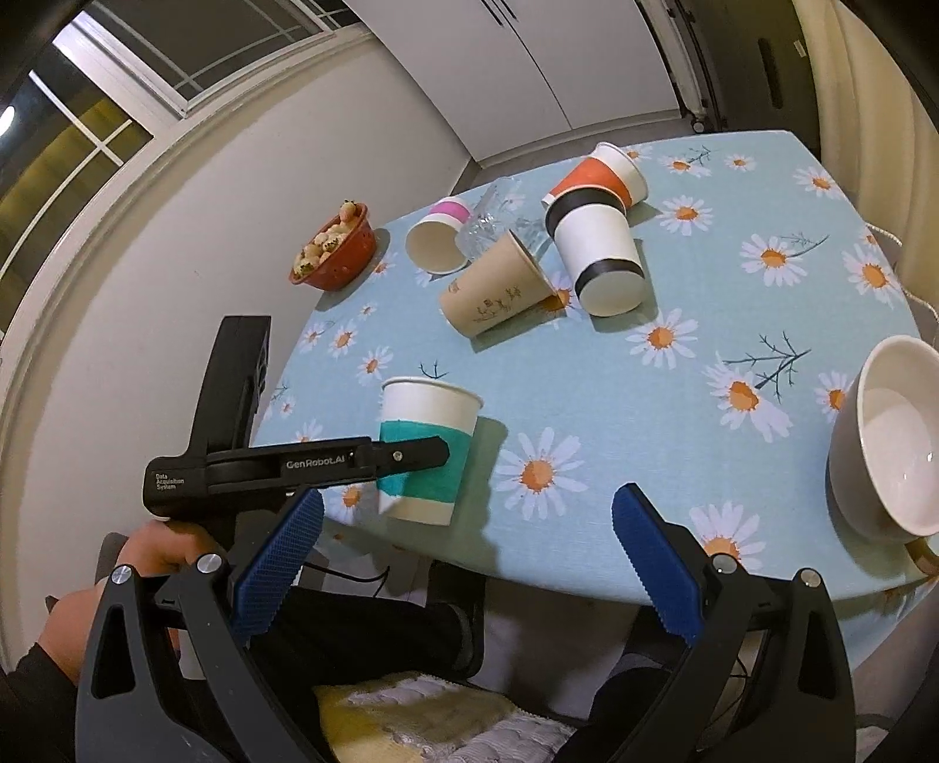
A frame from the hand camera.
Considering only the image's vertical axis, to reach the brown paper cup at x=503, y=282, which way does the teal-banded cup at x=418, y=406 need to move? up
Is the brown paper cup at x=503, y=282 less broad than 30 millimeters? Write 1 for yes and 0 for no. 0
